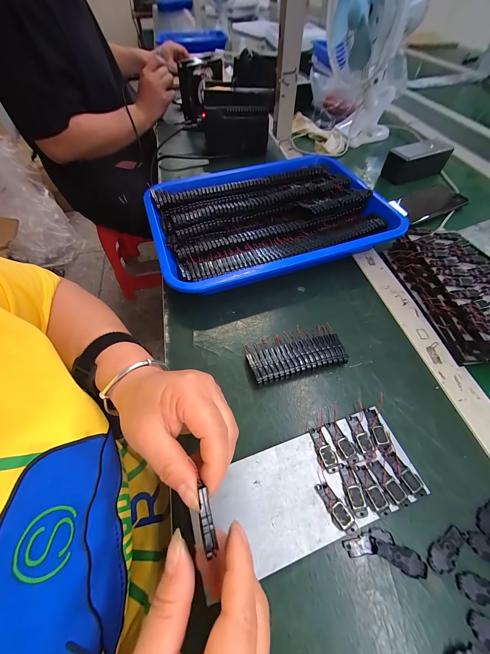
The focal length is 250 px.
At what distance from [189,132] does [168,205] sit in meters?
0.384

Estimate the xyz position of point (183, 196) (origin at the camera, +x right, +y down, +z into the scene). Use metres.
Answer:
(-0.101, -0.212, 0.400)

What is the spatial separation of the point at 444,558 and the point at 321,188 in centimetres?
46.8

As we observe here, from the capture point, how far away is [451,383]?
0.888ft

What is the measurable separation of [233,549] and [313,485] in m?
0.103

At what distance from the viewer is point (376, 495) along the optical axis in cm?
20.8

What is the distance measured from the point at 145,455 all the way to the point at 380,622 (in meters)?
0.206

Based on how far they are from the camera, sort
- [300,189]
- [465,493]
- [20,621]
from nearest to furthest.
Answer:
[20,621], [465,493], [300,189]

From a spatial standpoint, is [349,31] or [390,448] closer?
[390,448]

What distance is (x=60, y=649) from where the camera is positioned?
0.144 metres

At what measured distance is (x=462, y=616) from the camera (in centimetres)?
17.7

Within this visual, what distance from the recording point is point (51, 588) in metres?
0.153

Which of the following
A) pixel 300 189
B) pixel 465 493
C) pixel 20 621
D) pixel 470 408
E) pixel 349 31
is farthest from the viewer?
pixel 349 31

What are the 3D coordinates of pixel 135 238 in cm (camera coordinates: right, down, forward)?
(-68.6, -55.0, 153.8)

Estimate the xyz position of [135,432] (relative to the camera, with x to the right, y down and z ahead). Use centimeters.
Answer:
(-7.6, 7.3, 17.0)

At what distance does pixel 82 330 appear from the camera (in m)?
0.260

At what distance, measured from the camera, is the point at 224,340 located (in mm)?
297

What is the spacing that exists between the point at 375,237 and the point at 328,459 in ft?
0.949

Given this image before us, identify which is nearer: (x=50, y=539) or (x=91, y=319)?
(x=50, y=539)

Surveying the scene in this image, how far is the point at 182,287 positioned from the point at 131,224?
828 mm

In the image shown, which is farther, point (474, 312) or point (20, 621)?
point (474, 312)

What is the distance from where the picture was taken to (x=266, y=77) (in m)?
0.523

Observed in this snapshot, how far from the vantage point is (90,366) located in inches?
9.11
